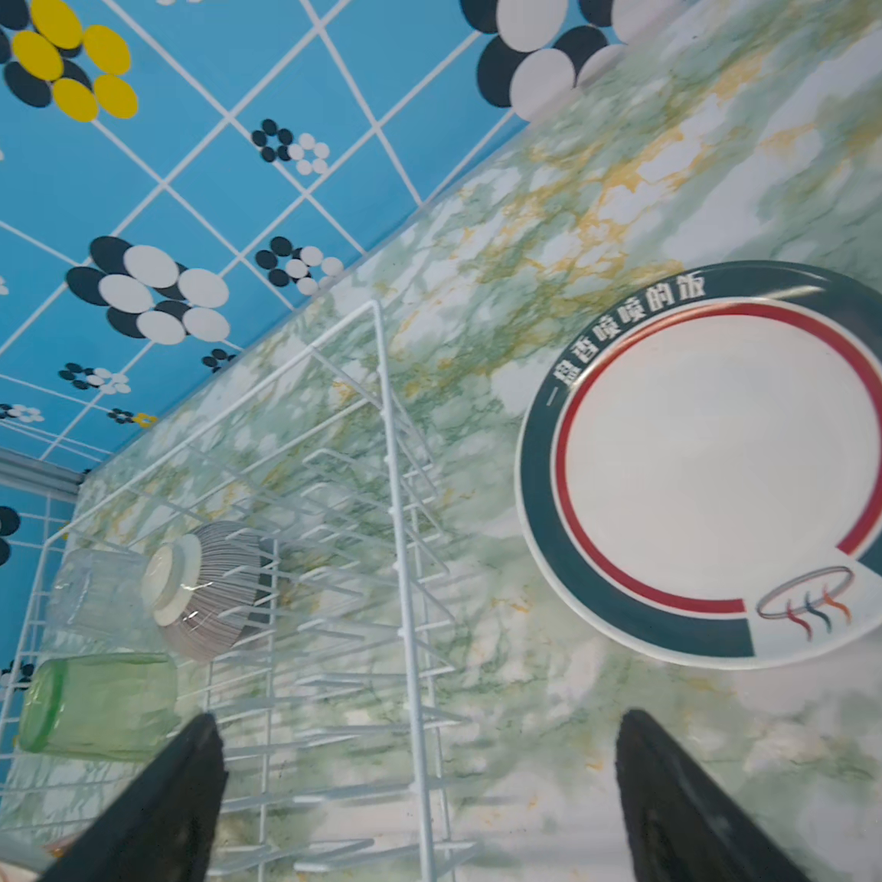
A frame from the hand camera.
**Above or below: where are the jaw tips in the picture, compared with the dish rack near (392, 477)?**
Below.

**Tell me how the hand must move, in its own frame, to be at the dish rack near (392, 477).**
Left: 0.009 m, down: 0.032 m, forward: 0.144 m.

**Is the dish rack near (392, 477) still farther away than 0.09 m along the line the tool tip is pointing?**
Yes.

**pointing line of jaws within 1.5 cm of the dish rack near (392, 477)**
No.

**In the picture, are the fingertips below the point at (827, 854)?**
No.

